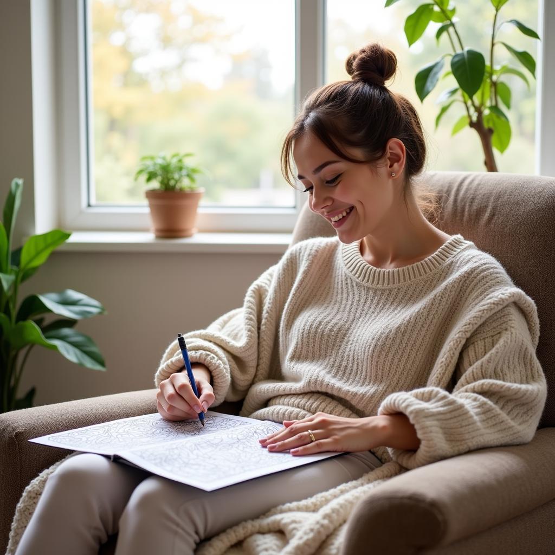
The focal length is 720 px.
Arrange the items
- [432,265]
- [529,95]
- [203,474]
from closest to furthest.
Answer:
1. [203,474]
2. [432,265]
3. [529,95]

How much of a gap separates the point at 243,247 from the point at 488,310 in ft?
3.68

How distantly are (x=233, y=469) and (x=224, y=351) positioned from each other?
457 millimetres

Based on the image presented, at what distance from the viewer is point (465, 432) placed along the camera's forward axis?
1.14m

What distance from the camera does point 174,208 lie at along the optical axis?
2307mm

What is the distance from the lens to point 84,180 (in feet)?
8.23

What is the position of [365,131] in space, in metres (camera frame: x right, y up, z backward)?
(0.17, 0.28, -1.41)

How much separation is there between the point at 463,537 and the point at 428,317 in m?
0.44

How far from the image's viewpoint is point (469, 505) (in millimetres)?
982

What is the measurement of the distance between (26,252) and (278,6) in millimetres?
1152

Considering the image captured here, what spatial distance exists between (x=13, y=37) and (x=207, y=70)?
621mm

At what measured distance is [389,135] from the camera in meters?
1.44

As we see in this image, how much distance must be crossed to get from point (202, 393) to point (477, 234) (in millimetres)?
658

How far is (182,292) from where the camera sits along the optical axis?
2.35 meters

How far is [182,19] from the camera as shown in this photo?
2.44m

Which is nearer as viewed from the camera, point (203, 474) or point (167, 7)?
point (203, 474)

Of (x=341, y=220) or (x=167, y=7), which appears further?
(x=167, y=7)

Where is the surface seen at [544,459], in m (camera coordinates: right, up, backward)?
(0.43, -0.29, -1.17)

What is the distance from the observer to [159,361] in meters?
2.39

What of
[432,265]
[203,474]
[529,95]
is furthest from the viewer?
[529,95]

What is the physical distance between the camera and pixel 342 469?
1.27m

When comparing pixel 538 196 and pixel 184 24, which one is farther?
pixel 184 24

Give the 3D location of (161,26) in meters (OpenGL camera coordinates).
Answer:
(-0.39, 0.85, -2.44)
